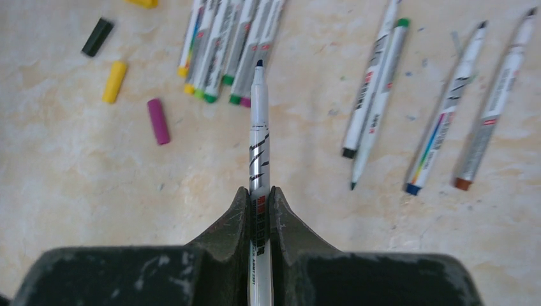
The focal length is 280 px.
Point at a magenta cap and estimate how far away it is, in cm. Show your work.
Position in the image: (154, 103)
Opposite edges: (153, 99), (164, 143)
Size in the image = sqrt((164 - 153)^2 + (143 - 99)^2) = 45 px
True size: about 4.2 cm
Depth = focal length * true size / size in the image = 280 * 4.2 / 45 = 26.1 cm
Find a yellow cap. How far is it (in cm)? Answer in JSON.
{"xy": [188, 87], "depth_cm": 24.5}
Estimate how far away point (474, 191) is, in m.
0.20
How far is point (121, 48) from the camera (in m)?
0.27
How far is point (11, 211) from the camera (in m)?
0.30
